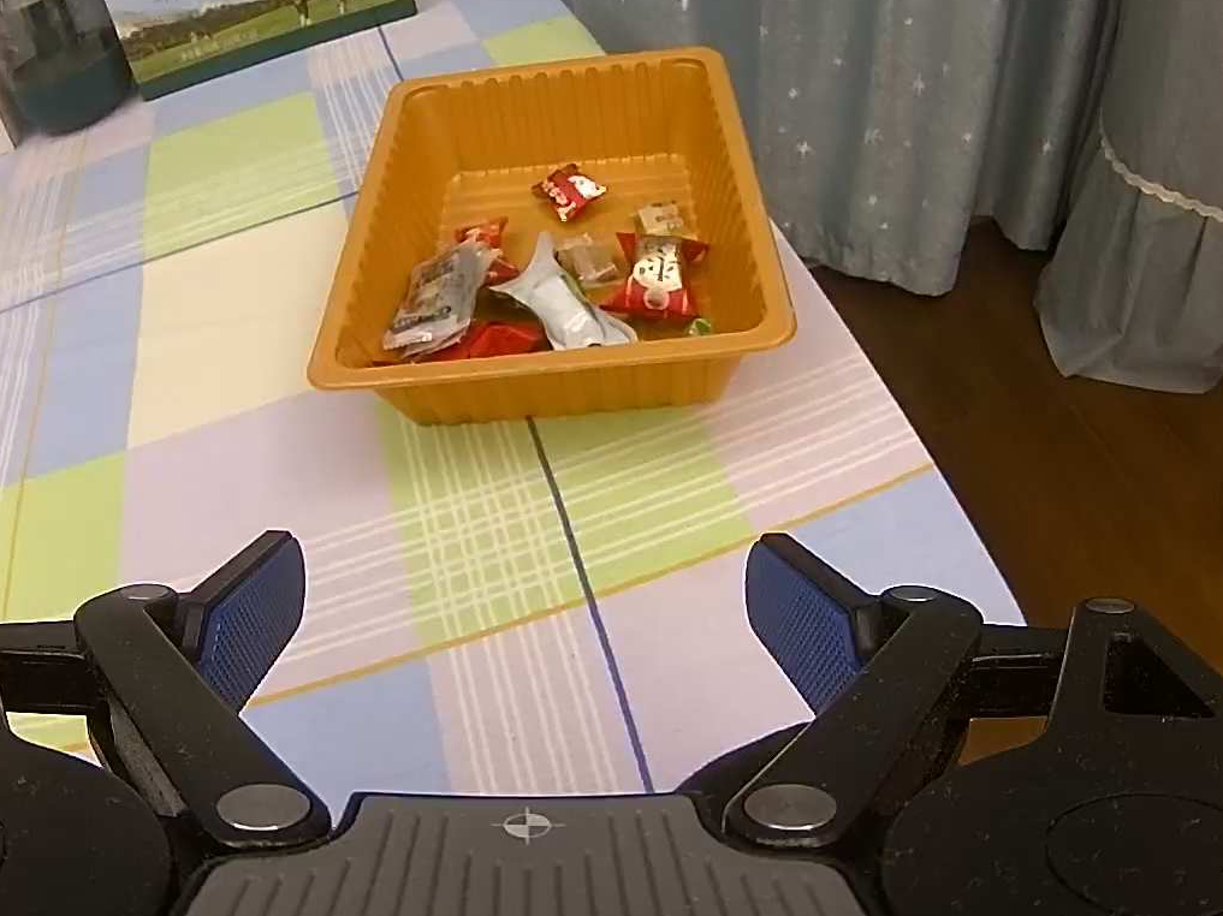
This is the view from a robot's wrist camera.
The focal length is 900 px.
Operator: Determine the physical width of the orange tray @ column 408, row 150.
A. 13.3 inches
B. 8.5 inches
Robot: B
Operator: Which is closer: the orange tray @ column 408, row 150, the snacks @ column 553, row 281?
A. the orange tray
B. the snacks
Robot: B
